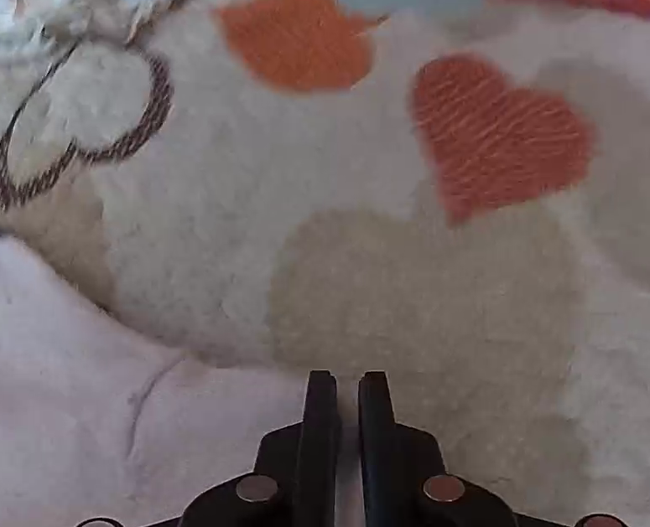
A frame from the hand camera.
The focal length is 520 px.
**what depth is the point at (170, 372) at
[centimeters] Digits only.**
15.5

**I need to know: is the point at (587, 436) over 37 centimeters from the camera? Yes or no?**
no

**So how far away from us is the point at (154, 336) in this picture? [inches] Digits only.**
7.1

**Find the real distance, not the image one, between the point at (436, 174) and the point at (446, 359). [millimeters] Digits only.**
76

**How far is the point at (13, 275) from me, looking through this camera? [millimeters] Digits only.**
174

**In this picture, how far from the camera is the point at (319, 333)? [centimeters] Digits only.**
17.7

